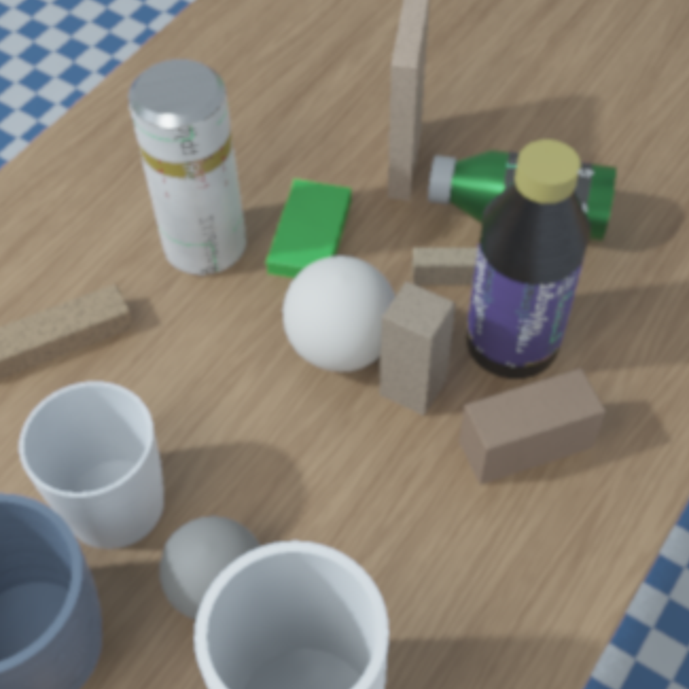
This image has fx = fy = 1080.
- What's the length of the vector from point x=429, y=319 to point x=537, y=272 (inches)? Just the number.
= 2.4
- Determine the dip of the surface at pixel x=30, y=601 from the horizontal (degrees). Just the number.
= 0
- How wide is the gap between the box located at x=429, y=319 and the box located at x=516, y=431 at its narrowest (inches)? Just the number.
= 1.0
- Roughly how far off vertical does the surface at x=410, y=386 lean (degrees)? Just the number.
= 0
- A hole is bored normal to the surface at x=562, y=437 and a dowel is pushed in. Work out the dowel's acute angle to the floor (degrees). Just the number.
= 0
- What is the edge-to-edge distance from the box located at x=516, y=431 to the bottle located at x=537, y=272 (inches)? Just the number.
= 1.0
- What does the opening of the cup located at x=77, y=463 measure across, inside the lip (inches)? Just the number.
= 2.5
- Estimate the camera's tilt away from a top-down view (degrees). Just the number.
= 35
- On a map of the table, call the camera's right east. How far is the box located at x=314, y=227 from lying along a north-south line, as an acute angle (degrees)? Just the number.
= 14
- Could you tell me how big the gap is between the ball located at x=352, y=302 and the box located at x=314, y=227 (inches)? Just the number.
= 0.8
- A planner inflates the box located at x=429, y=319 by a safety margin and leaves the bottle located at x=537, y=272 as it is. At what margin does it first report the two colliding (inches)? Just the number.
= 0.9
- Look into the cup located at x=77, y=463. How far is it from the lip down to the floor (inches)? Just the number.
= 2.8
